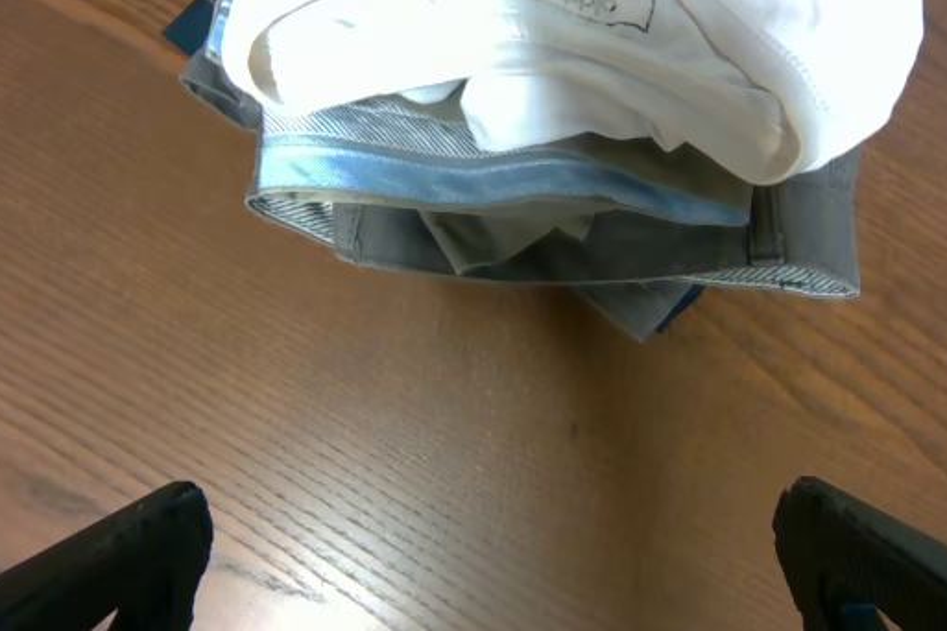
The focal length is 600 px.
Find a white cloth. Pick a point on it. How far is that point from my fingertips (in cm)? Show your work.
Where the fingertips would meet: at (489, 511), depth ≈ 9.5 cm
White cloth: at (743, 61), depth ≈ 19.4 cm
Forward = object depth - fingertip depth = 19.4 - 9.5 = 9.9 cm
Right of the fingertips ≈ 8.2 cm
Down from the fingertips ≈ -11.1 cm
Straight-line distance = sqrt(forward^2 + right^2 + down^2) = sqrt(9.9^2 + 8.2^2 + (-11.1)^2) = 17.0 cm
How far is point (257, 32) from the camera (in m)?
0.181
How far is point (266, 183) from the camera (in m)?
0.208
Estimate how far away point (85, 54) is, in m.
0.292
